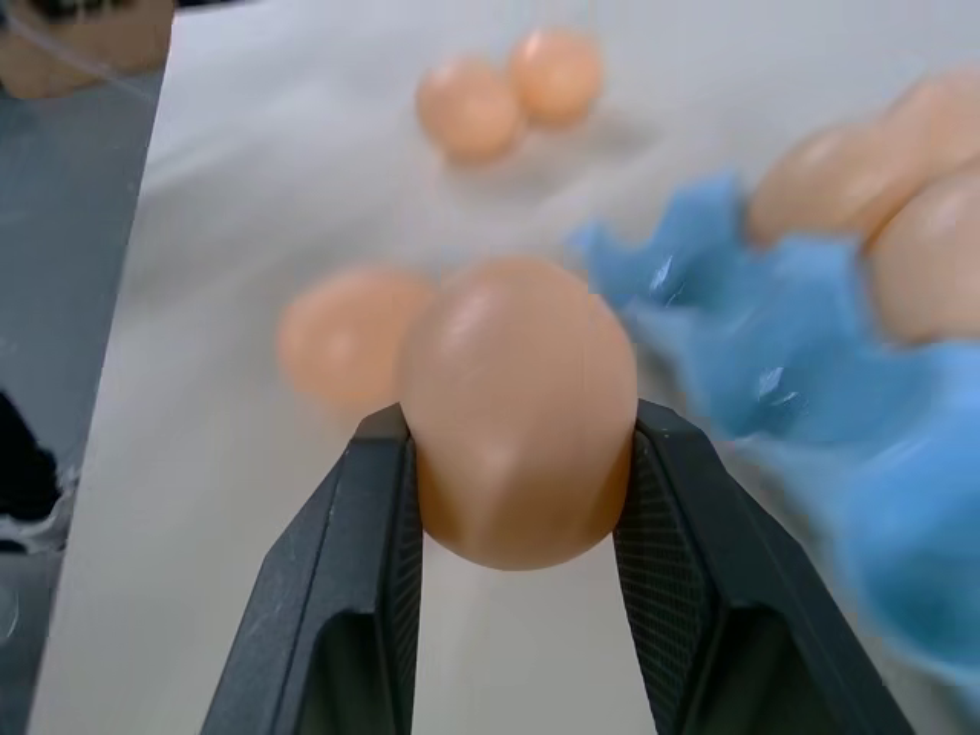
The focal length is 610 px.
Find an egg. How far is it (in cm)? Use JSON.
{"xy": [518, 363], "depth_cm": 7.9}
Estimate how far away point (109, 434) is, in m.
0.205
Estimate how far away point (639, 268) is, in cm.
19.6
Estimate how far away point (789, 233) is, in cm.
17.2
